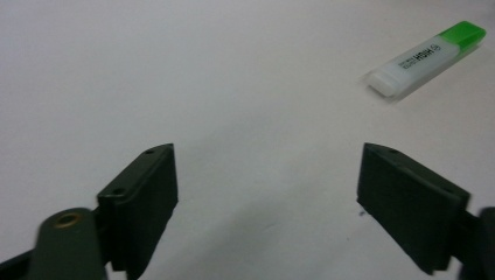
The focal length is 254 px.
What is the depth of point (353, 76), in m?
0.20
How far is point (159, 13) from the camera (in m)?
0.25
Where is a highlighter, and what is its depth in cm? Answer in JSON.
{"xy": [426, 59], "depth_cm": 19.0}
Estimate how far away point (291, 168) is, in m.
0.15
